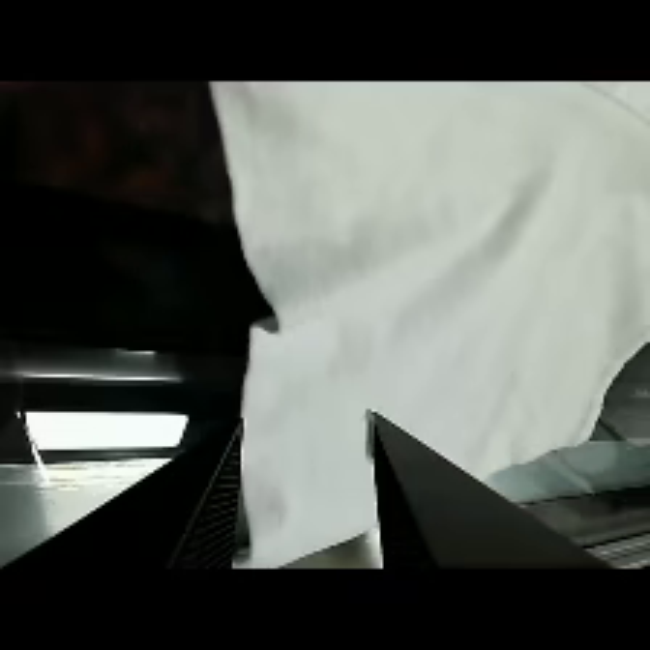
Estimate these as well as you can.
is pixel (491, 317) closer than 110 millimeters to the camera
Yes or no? No
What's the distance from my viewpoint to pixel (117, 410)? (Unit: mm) Maybe 197 millimeters.
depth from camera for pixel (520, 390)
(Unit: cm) Maybe 29.4 centimeters.
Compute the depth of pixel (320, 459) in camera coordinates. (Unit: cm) Looks like 25.3 centimeters.
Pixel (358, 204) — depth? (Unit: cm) Estimated at 19.6 centimeters.
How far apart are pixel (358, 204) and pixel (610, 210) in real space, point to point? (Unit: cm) About 11.2 centimeters, straight-line.
